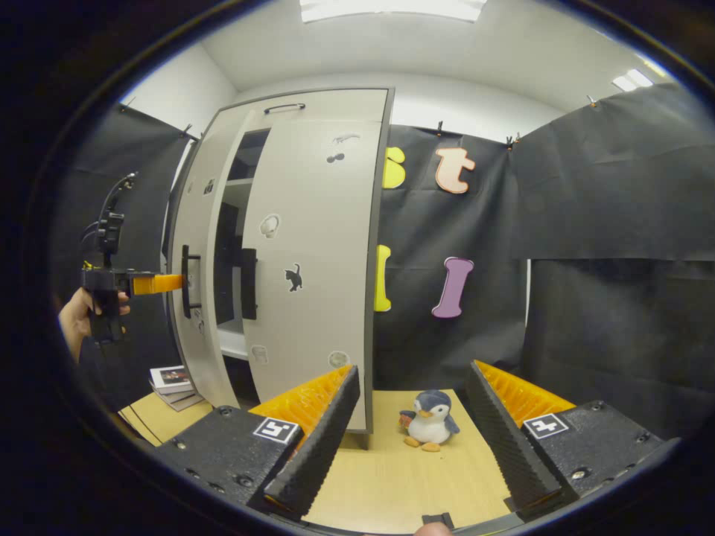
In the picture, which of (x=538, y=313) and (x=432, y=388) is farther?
(x=432, y=388)

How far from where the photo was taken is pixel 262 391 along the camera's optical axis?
0.487 meters

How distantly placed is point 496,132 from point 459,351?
1.408 m

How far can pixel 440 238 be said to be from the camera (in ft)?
3.223

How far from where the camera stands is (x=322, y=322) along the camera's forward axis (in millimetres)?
473

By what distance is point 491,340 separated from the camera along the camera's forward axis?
0.926m

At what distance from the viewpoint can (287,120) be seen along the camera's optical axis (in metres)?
0.455

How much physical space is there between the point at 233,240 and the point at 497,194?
115.6cm

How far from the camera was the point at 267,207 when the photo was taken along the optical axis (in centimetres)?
46.5

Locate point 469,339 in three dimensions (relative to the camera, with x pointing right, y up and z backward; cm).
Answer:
(50.3, -37.5, -96.0)

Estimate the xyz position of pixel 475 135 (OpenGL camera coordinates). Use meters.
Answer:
(0.602, 0.842, -1.001)

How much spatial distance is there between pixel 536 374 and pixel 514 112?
6.525 ft

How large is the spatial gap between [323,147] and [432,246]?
0.693 meters

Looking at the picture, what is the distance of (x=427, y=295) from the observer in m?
0.981

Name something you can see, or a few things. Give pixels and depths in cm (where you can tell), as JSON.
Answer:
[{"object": "grey cabinet", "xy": [286, 111], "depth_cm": 45.5}, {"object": "toy penguin", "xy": [428, 420], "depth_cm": 50.3}, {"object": "pale wooden table", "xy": [404, 476]}]

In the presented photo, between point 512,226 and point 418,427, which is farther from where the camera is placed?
point 512,226

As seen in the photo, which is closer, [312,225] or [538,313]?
[312,225]

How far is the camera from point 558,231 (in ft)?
1.999
